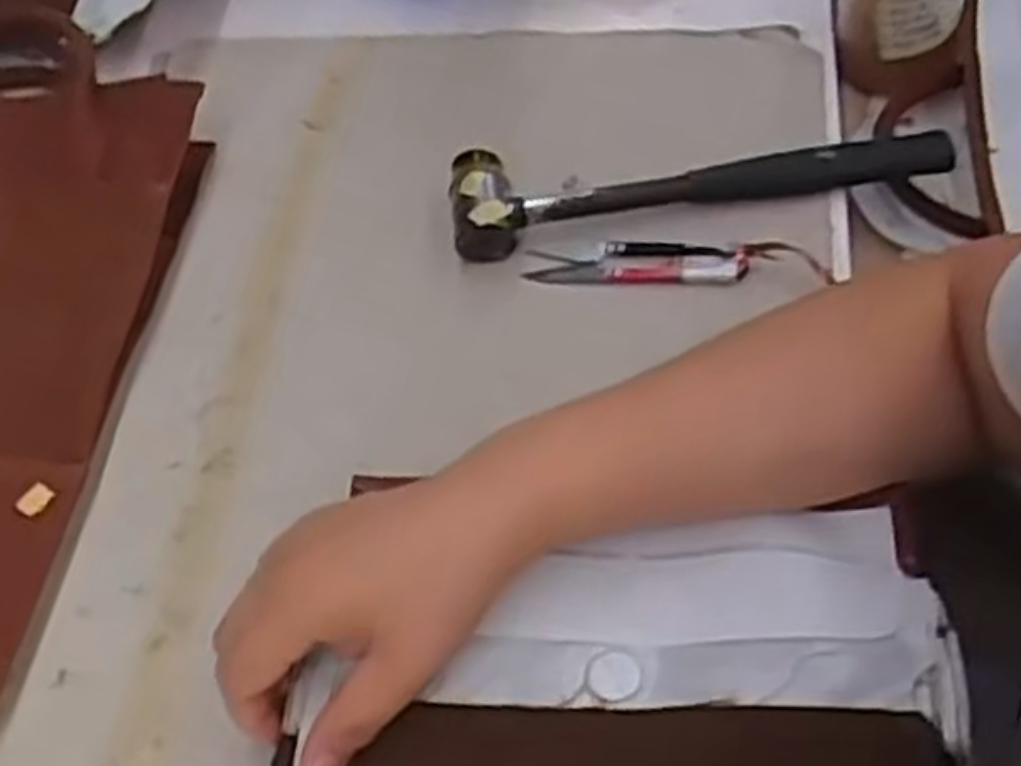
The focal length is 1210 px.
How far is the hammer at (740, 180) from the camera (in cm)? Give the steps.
Opposite edges: (450, 190), (950, 170)
Physical size across the view ≈ 24.5 cm
Apparent size = √((950 - 450)² + (190 - 170)²) = 500 px
Distance from the camera = focal length × physical size / apparent size = 1210 × 24.5 / 500 = 59.3 cm
